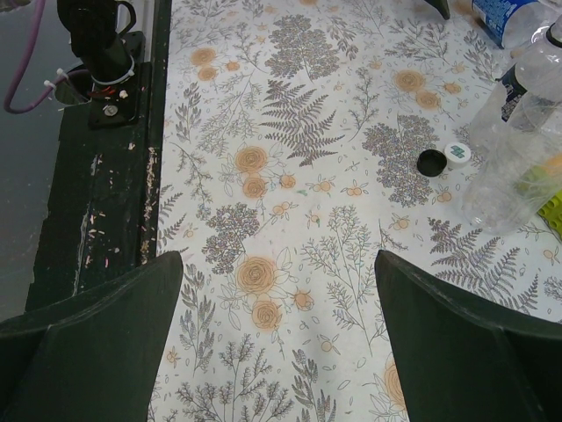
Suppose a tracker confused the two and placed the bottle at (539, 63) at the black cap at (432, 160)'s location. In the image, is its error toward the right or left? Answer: left
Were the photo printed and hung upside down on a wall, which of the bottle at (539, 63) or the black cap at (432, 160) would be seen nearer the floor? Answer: the bottle
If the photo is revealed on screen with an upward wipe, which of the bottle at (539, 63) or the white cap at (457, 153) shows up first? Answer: the white cap
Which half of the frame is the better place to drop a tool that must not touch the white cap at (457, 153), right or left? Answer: left
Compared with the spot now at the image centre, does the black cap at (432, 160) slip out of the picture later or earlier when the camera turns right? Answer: later
